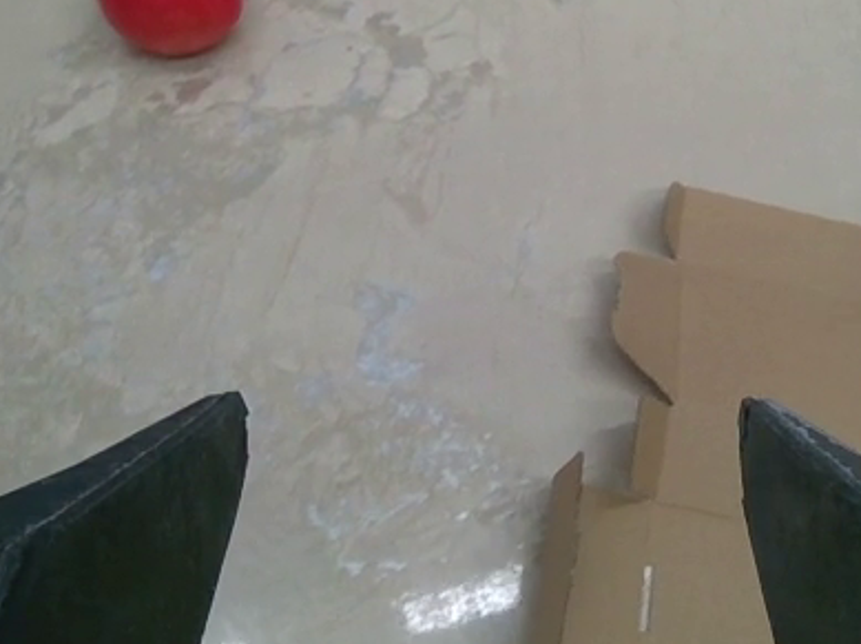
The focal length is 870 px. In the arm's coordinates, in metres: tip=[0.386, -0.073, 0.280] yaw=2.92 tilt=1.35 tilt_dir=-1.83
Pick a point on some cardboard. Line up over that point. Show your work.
Cardboard: pixel (844, 322)
Spot straight below the gripper: (421, 620)
Error right in the picture ~ 0.231 m
Error up in the picture ~ 0.163 m
Picture right, in the arm's axes = (cos(yaw), sin(yaw)) = (cos(2.92), sin(2.92)) = (-0.976, 0.220)
Picture up, in the arm's axes = (-sin(yaw), cos(yaw)) = (-0.220, -0.976)
Move = error right * picture right + error up * picture up = 0.231 * (-0.976, 0.220) + 0.163 * (-0.220, -0.976) = (-0.261, -0.108) m
Goal = tip + move = (0.386, -0.073) + (-0.261, -0.108) = (0.125, -0.181) m
Length of the move = sqrt((-0.261)**2 + (-0.108)**2) = 0.282 m
Lined up already (within 0.02 m)? 0.282 >= 0.02, so no
